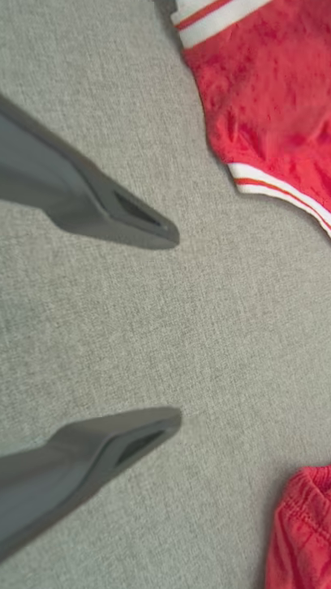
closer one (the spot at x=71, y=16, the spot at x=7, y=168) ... The spot at x=7, y=168.
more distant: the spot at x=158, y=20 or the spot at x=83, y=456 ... The spot at x=158, y=20.
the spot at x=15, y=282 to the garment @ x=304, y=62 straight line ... 178 millimetres.
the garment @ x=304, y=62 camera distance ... 203 millimetres.
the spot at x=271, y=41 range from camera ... 201 millimetres.
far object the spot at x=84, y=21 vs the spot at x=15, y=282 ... The spot at x=84, y=21.
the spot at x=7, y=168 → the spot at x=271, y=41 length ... 189 millimetres.
